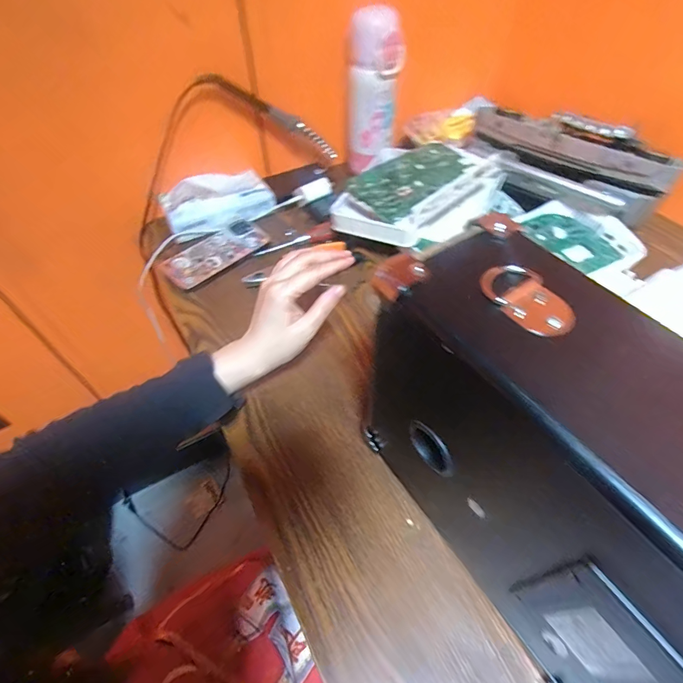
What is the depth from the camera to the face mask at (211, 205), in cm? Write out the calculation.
Edges: (164, 214), (270, 188)
Actual size across the view ≈ 16.2 cm
Apparent size = √((270 − 164)² + (214 − 188)²) = 109 px
Focal length ≈ 400 px
Depth = focal length × actual size ÷ apparent size = 400 × 16.2 ÷ 109 = 59.4 cm
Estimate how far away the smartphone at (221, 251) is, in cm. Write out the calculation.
Edges: (170, 280), (260, 228)
Actual size across the view ≈ 14.7 cm
Apparent size = √((260 − 170)² + (280 − 228)²) = 104 px
Depth = focal length × actual size ÷ apparent size = 400 × 14.7 ÷ 104 = 56.5 cm
